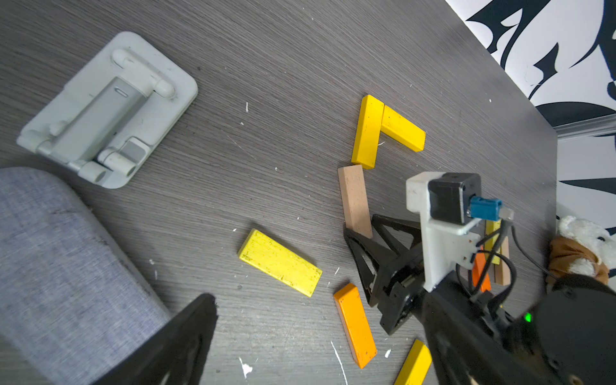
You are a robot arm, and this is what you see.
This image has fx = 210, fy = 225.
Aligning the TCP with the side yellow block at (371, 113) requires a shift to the right.
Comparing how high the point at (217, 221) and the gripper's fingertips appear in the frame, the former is higher.
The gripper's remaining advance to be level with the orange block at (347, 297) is 104 millimetres.
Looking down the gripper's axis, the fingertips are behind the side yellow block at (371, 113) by 233 millimetres.
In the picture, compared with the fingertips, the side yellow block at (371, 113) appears higher.
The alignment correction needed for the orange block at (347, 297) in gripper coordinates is 39 millimetres right and 131 millimetres down.
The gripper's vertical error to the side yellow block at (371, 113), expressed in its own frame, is 39 millimetres up.
